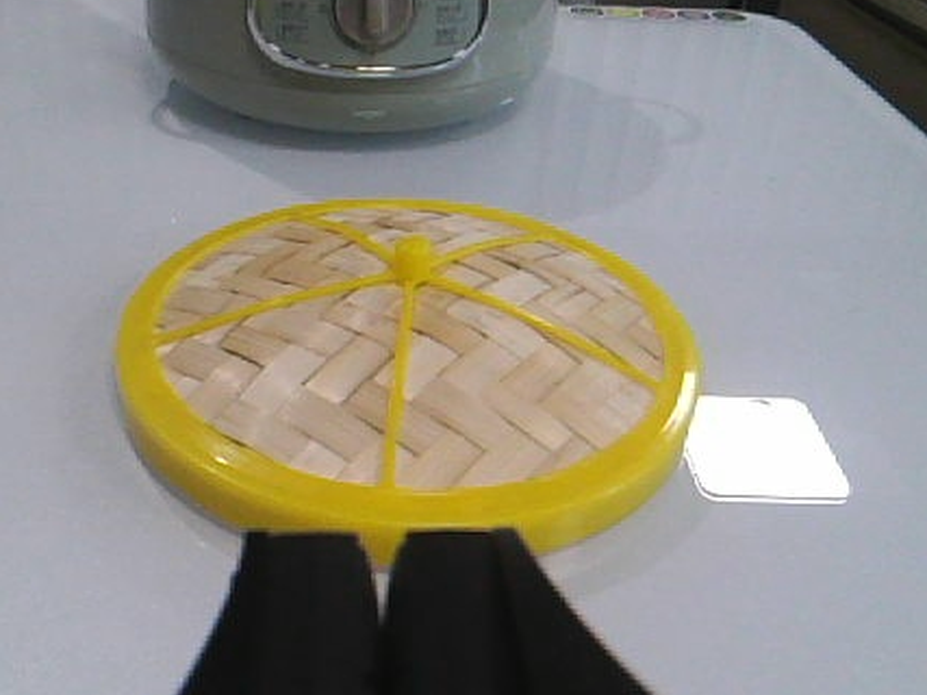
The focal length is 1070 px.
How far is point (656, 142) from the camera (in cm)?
62.7
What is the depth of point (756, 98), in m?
0.696
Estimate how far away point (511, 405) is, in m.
0.354
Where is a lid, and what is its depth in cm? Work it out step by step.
Pixel: (381, 370)
Edge pixels: (120, 381), (697, 381)
Span in pixels = 697 - 120 = 577 px
Actual span ≈ 20.6 cm
Distance from the camera = focal length * actual span / span in pixels = 1070 * 20.6 / 577 = 38.2 cm
